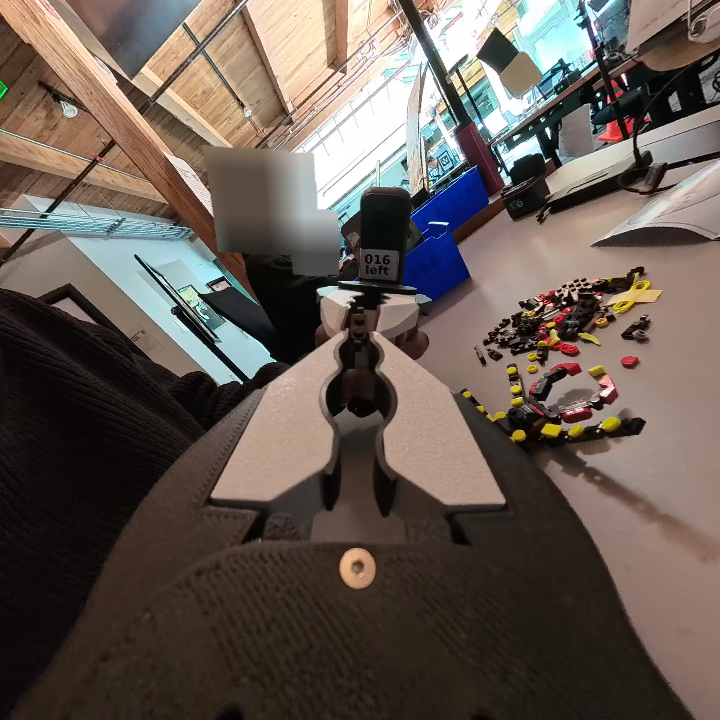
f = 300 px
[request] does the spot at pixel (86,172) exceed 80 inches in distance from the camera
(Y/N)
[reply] Y
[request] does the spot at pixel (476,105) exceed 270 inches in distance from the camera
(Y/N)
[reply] N
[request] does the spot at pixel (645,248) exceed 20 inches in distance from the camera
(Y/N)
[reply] N
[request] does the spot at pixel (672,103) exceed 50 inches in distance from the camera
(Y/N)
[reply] Y
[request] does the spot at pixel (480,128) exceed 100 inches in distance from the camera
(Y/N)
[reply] Y
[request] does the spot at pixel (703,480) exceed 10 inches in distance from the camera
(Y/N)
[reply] N
